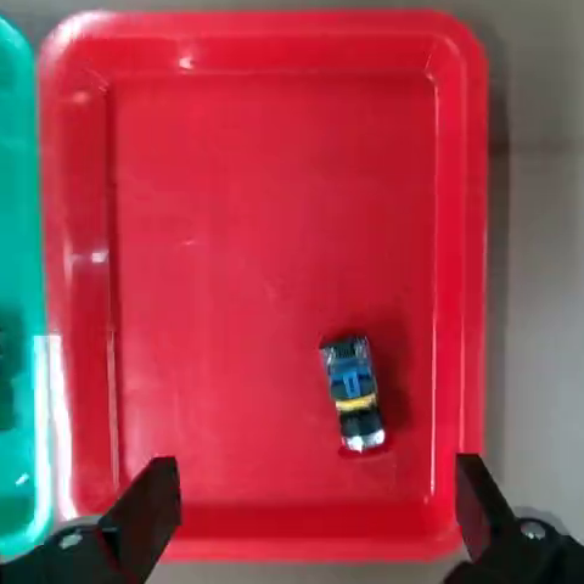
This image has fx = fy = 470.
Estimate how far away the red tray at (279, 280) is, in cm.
28.0
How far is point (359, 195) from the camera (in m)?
0.305
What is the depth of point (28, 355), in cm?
31.0
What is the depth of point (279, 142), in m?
0.303
